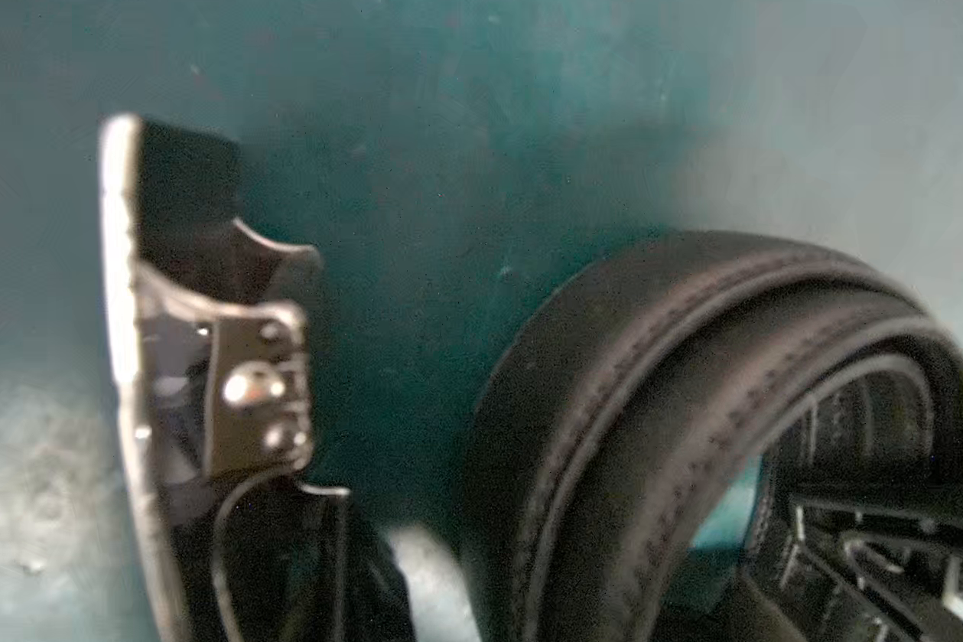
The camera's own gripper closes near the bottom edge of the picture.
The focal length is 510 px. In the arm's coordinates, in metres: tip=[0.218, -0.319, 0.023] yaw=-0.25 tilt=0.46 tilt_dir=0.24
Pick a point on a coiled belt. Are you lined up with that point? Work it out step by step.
Coiled belt: pixel (613, 374)
Where the gripper would land: (507, 619)
Error right in the image ≈ 0.010 m
Error up in the image ≈ 0.048 m
Image right, in the arm's axes = (cos(yaw), sin(yaw)) = (cos(-0.25), sin(-0.25)) = (0.969, -0.247)
Image up, in the arm's axes = (-sin(yaw), cos(yaw)) = (0.247, 0.969)
Move = error right * image right + error up * image up = 0.010 * (0.969, -0.247) + 0.048 * (0.247, 0.969) = (0.022, 0.044) m
Goal = tip + move = (0.218, -0.319) + (0.022, 0.044) = (0.240, -0.275) m
Distance to move = sqrt(0.022^2 + 0.044^2) = 0.049 m
Lined up (within 0.02 m)? 0.049 >= 0.02, so no
